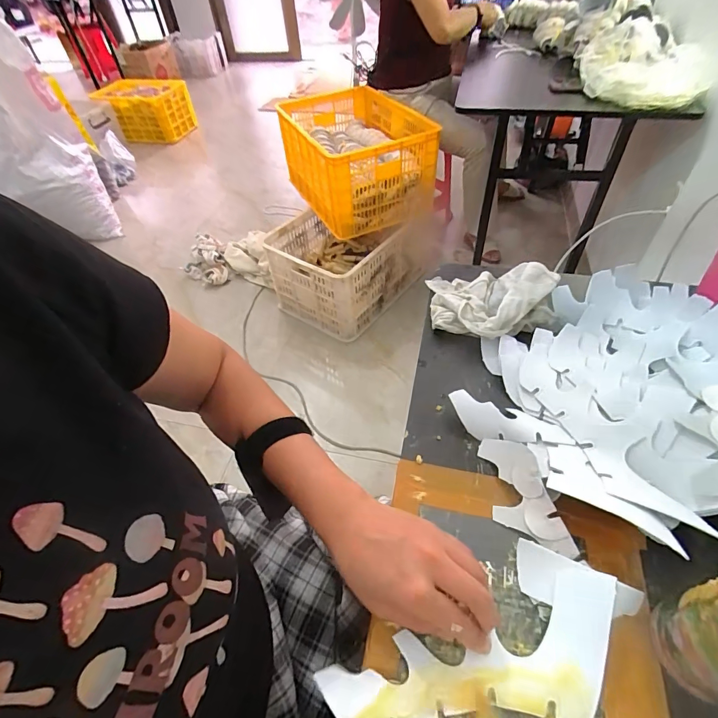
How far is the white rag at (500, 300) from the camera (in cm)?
51.0
